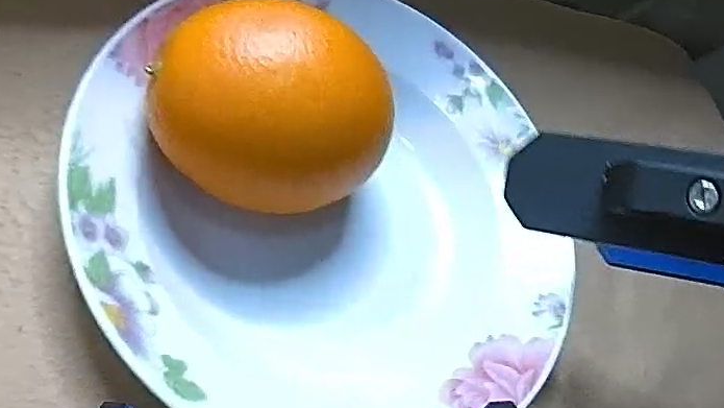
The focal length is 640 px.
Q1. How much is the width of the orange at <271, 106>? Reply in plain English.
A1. I'd say 70 millimetres.

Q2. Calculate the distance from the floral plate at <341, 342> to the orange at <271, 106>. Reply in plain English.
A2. 82 millimetres

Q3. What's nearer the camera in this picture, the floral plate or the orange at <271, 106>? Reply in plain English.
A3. The orange, by the look of it.

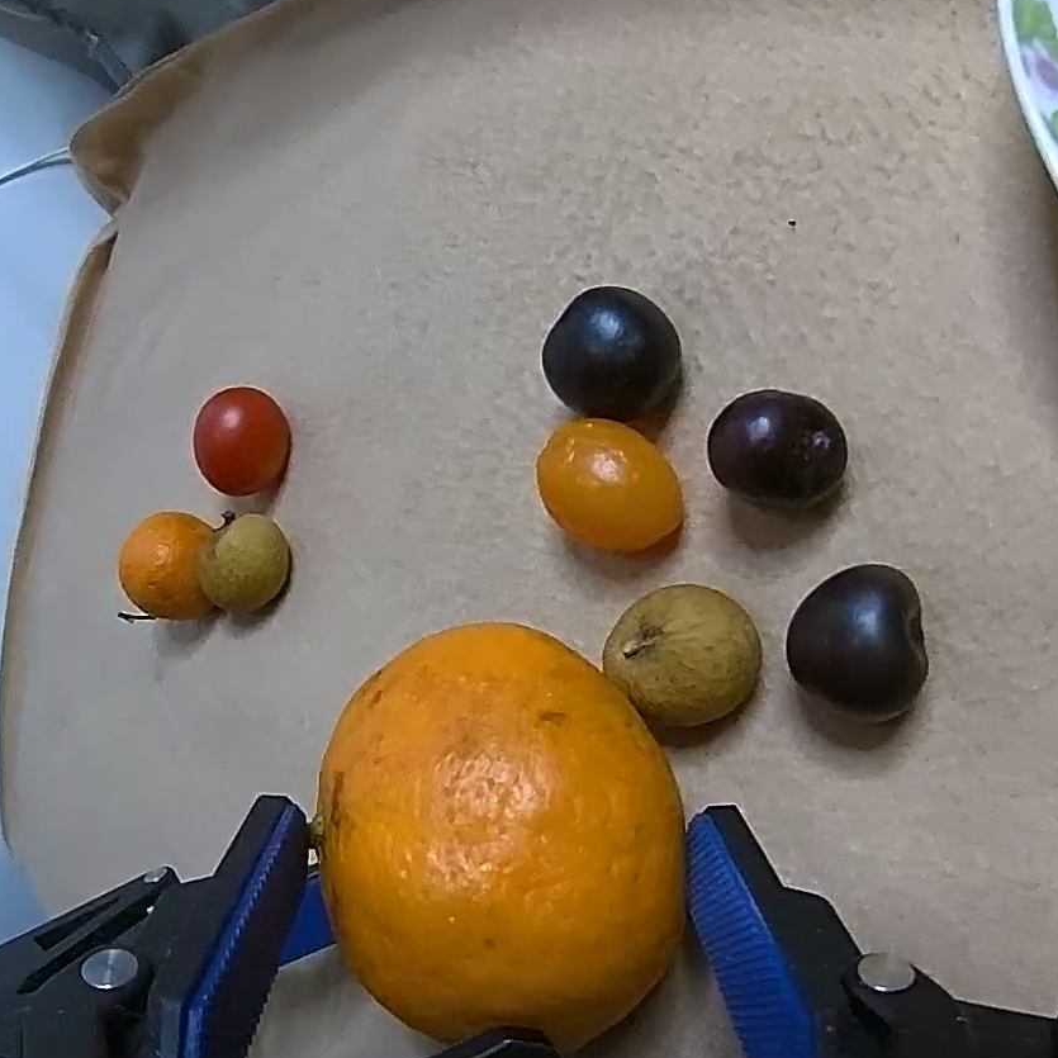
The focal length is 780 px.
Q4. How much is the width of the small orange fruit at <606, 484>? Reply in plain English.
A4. I'd say 28 millimetres.

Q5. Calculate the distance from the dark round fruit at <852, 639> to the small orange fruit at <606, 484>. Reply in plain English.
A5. 53 millimetres

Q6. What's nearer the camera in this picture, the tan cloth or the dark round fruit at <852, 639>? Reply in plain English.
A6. The dark round fruit, by the look of it.

